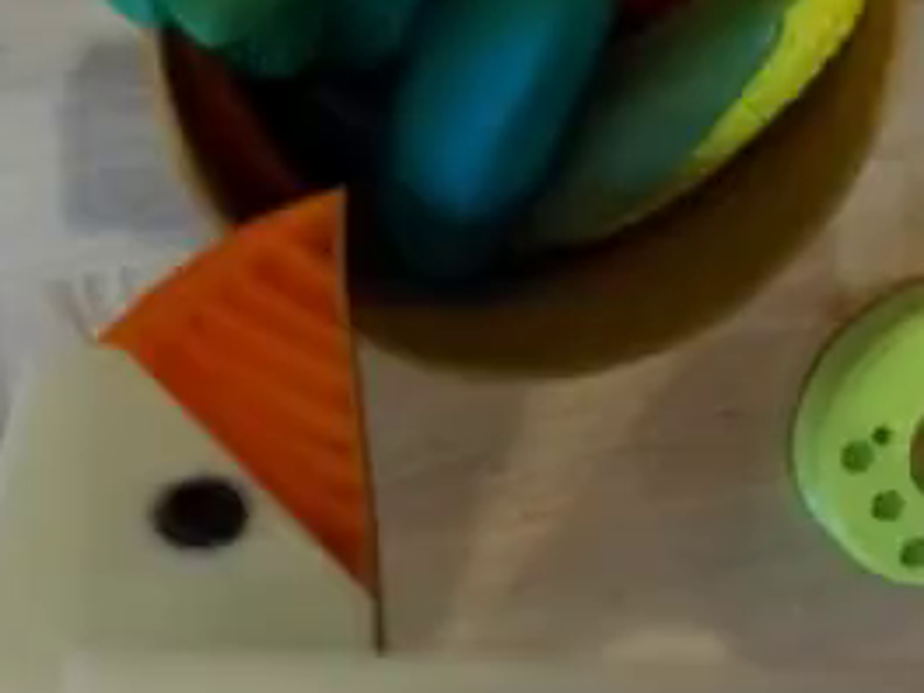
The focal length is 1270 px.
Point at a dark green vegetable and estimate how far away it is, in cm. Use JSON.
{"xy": [491, 92], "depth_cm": 23.2}
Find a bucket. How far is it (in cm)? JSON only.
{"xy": [810, 110], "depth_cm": 25.1}
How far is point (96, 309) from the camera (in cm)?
32.1
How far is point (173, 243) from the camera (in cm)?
31.9
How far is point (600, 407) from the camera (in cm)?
35.3
